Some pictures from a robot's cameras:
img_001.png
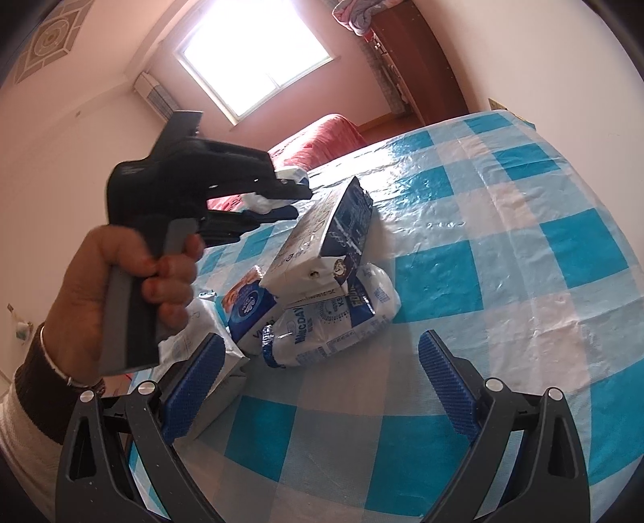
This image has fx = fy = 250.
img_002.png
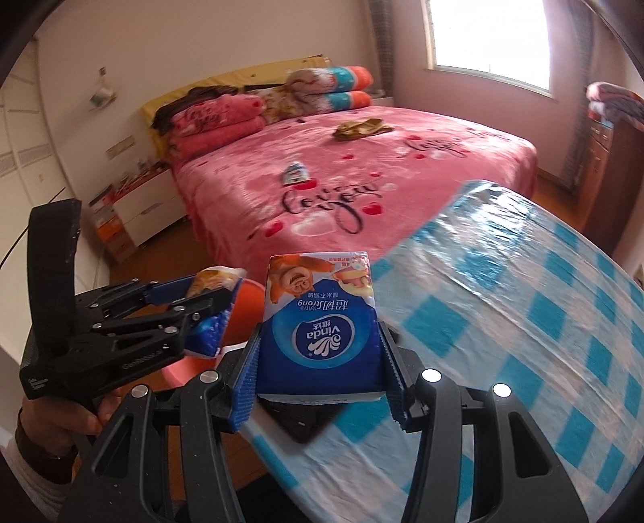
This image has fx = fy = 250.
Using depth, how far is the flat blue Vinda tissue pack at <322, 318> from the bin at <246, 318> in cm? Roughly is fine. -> 40 cm
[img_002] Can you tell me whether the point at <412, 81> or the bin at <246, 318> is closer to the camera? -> The bin at <246, 318>
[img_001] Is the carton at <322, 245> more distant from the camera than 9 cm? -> Yes
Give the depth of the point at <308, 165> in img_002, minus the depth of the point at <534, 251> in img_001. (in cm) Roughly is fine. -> 76 cm
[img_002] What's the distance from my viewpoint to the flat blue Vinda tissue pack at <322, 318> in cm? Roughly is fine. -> 10 cm
